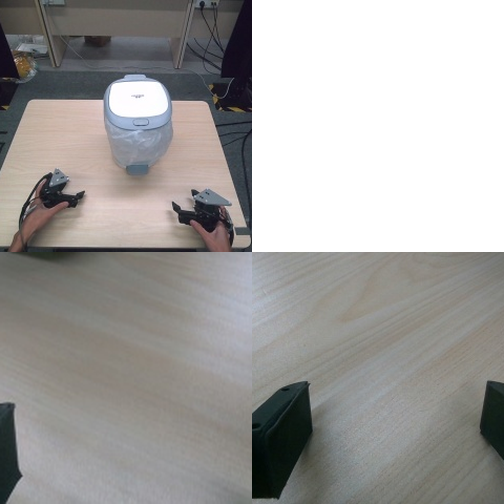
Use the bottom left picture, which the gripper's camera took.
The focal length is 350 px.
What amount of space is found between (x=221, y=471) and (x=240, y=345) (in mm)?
67

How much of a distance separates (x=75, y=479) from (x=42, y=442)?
2.1 cm

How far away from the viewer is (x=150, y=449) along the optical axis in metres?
0.13

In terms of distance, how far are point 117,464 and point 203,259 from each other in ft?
0.47

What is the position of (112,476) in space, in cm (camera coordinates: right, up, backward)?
(-0.5, -3.6, -12.4)

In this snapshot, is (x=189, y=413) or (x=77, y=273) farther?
(x=77, y=273)

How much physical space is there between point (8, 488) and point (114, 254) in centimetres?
17.2

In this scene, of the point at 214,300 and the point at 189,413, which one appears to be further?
the point at 214,300

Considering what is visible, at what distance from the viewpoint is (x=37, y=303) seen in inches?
7.36

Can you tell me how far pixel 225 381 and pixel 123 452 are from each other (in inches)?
2.21

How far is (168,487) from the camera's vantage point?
0.399ft

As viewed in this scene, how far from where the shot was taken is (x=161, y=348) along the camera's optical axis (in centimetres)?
16.5

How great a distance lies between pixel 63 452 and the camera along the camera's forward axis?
130mm

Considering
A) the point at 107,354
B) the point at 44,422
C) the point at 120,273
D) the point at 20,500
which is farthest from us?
the point at 120,273

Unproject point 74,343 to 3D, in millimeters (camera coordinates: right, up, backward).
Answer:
(-25, 16, -167)

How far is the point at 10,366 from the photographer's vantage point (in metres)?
0.16

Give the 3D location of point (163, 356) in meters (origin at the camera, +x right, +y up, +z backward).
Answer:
(0.017, 0.010, -0.162)

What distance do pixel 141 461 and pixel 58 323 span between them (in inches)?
3.41

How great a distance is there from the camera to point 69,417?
14.0 centimetres

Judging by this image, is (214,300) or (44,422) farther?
(214,300)

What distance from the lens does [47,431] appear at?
0.446ft

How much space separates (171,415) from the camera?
141 mm

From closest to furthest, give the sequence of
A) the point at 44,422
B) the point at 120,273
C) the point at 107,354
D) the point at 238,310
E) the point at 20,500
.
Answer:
1. the point at 20,500
2. the point at 44,422
3. the point at 107,354
4. the point at 238,310
5. the point at 120,273
